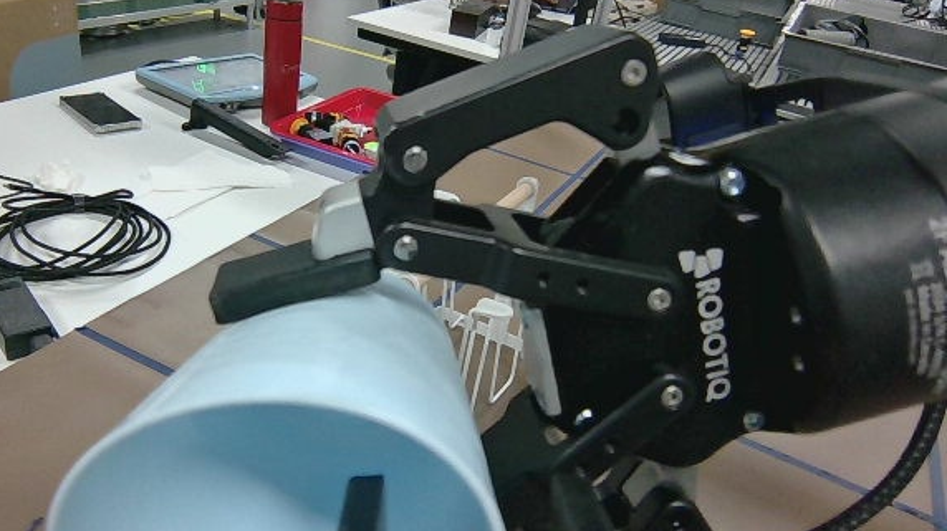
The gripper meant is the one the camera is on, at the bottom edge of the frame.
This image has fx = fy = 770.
Query: Relative to the gripper, is the cup near <277, 482> on the left? Answer yes or no.
Result: yes
Query: Where along the depth axis is the cup near <277, 482>, counting from the camera, in cm?
Result: 17.9 centimetres
